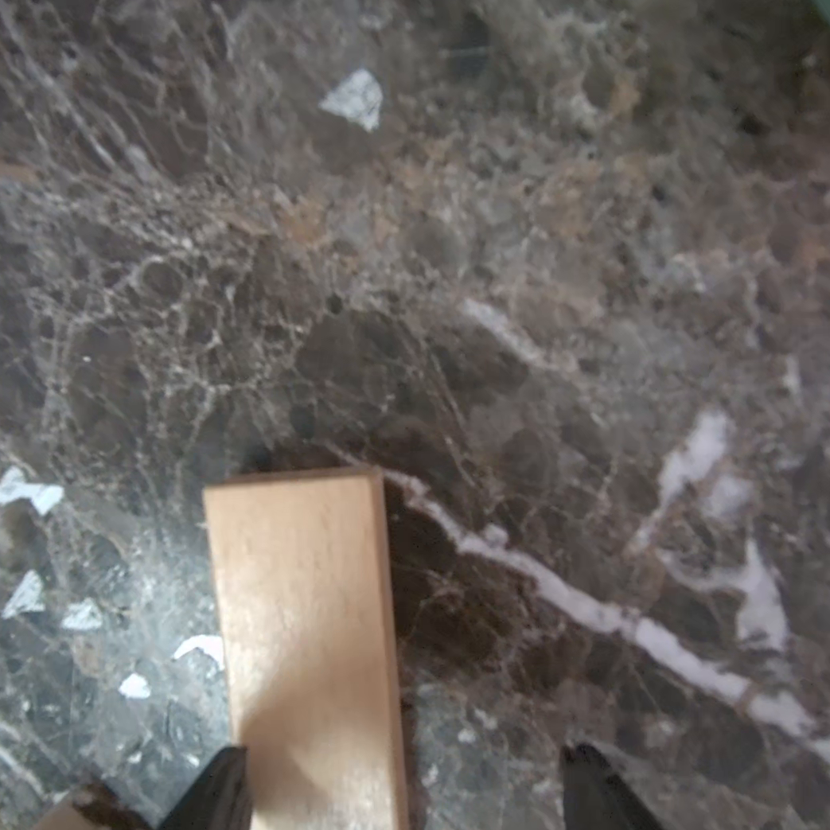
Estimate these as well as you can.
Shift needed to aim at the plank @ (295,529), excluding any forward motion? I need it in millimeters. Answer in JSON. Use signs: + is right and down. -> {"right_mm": -19, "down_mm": -40}
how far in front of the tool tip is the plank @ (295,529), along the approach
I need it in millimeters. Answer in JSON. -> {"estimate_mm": 13}
